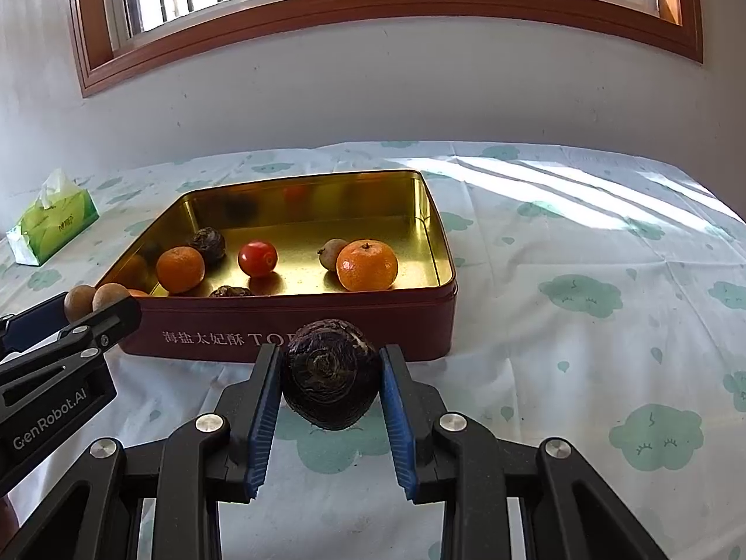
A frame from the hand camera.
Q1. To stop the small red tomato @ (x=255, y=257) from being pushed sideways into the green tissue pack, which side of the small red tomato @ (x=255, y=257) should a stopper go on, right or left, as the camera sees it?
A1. left

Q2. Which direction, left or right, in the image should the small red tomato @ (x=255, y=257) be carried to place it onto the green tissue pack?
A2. left

